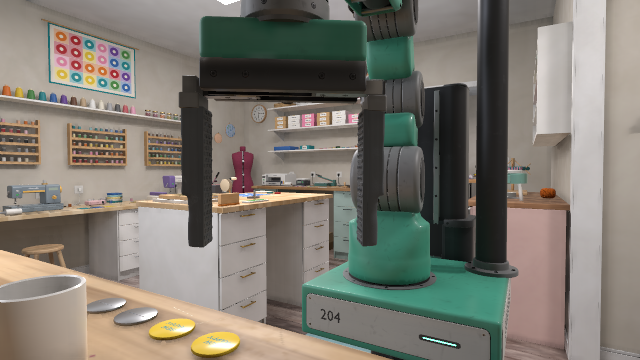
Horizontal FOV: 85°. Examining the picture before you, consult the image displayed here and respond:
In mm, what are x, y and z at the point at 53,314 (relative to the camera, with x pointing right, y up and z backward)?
(-247, -125, -323)

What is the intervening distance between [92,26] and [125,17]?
46.3 cm

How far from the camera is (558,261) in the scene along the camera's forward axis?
2165 millimetres

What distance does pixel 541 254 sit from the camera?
2210 mm

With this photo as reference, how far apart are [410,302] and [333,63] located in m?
0.38

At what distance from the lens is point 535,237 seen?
222.4 centimetres

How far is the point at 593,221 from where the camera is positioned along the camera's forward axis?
6.397ft

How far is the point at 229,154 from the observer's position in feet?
18.44

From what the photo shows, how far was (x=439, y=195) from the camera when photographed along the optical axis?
74.3cm

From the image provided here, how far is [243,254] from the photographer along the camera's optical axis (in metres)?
2.22

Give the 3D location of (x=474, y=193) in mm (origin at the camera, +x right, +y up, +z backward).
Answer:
(3354, -293, -7570)

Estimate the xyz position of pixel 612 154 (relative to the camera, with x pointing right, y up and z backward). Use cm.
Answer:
(164.9, 14.4, -196.6)

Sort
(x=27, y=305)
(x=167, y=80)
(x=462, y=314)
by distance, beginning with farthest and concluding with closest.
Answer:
(x=167, y=80)
(x=462, y=314)
(x=27, y=305)

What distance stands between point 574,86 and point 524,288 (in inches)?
50.07

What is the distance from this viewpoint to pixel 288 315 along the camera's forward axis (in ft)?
8.80

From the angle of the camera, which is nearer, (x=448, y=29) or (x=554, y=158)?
(x=554, y=158)

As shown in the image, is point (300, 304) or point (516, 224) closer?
point (516, 224)

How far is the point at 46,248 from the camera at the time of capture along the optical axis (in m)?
3.02

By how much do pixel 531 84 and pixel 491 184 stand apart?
12.789 ft

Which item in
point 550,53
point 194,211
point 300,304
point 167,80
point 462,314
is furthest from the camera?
point 167,80

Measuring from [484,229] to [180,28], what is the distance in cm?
425.0

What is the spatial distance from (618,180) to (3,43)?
192.11 inches

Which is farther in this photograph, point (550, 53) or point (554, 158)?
point (554, 158)
